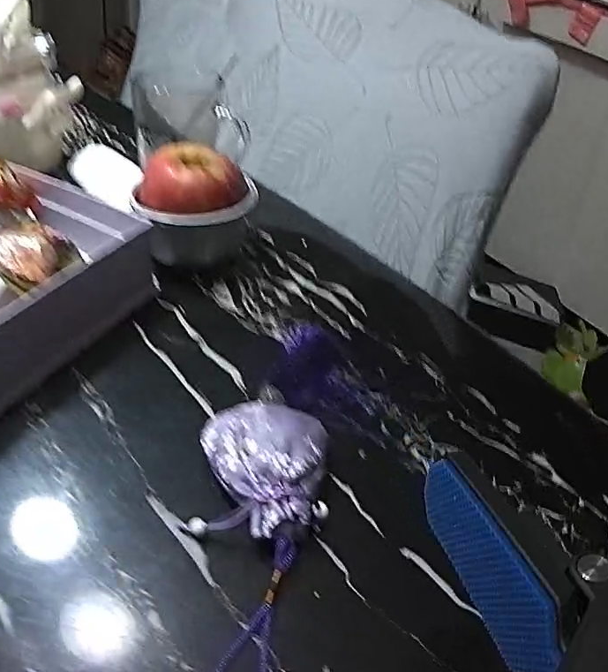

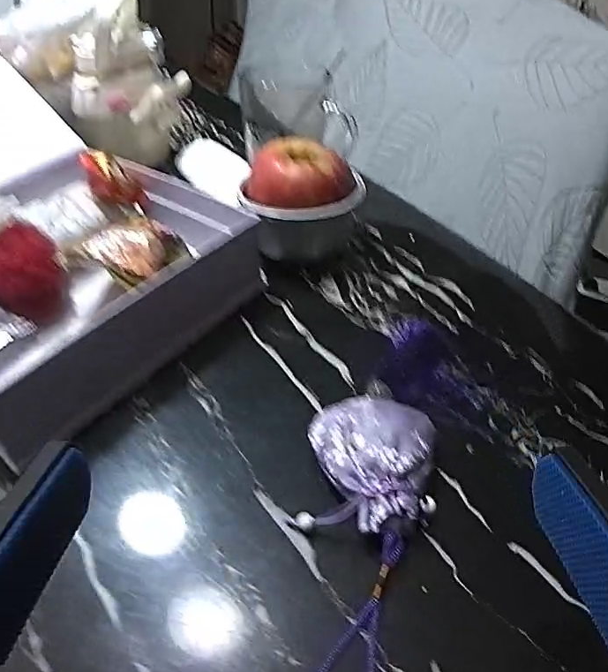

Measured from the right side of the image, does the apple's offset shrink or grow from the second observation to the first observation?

grow

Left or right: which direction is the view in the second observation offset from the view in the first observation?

left

